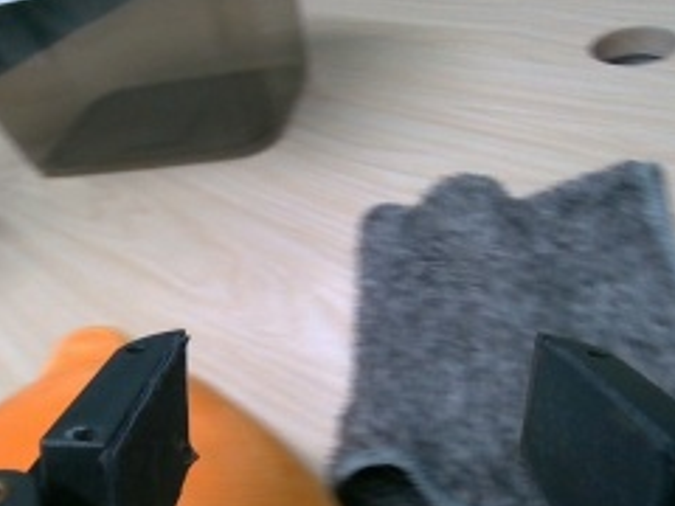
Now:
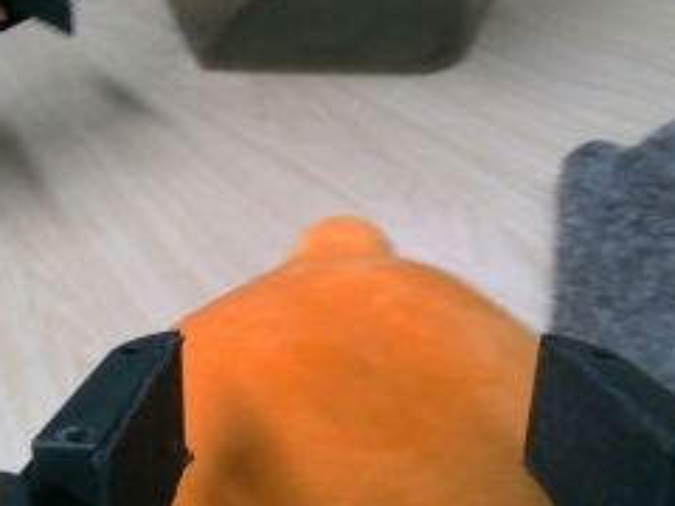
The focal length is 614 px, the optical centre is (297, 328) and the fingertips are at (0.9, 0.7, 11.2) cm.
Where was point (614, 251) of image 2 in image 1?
[402, 307]
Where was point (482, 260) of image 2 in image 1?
[294, 331]
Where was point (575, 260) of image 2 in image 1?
[368, 320]
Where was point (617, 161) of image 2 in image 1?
[401, 221]
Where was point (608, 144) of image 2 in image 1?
[394, 206]
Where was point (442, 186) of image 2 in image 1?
[260, 263]
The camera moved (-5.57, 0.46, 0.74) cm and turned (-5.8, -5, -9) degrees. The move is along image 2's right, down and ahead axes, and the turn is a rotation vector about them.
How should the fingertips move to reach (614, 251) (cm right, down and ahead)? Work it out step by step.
Same point in image 1: (402, 307)
Lens distortion: small
With the camera's turn undone = (402, 307) rotated by (5.8, 5, 9) degrees = (466, 265)
Shift in x = 466 - 614 = -148 px
Pixels from centre = 466 - 297 = 169 px
Depth = (focal length × move right - pixels from centre × move ahead) / shift = (614 × (-5.57) - 169 × 0.74) / (-148) = (-3419.98 - 125.06) / (-148) = -3545.04 / (-148) = 24.0 cm
Right of the camera = (x - centre x) × depth / focal length = (614 - 297) × 24.0 / 614 = 12.4 cm
Down from the camera = (y - centre y) × depth / focal length = (251 - 328) × 24.0 / 614 = -3.0 cm
From the fingertips = (right, down, depth) - fingertips = (12.4, -3.0, 24.0) - (0.9, 0.7, 11.2) = (11.5, -3.7, 12.8) cm
Between the fingers? no
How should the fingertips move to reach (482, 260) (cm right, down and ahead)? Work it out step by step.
Same point in image 1: (294, 331)
Lens distortion: small
With the camera's turn undone = (294, 331) rotated by (5.8, 5, 9) degrees = (352, 273)
Shift in x = 352 - 482 = -130 px
Pixels from centre = 352 - 297 = 55 px
Depth = (focal length × move right - pixels from centre × move ahead) / shift = (614 × (-5.57) - 55 × 0.74) / (-130) = (-3419.98 - 40.7) / (-130) = -3460.68 / (-130) = 26.6 cm
Right of the camera = (x - centre x) × depth / focal length = (482 - 297) × 26.6 / 614 = 8.0 cm
Down from the camera = (y - centre y) × depth / focal length = (260 - 328) × 26.6 / 614 = -2.9 cm
From the fingertips = (right, down, depth) - fingertips = (8.0, -2.9, 26.6) - (0.9, 0.7, 11.2) = (7.1, -3.6, 15.4) cm
Between the fingers? no
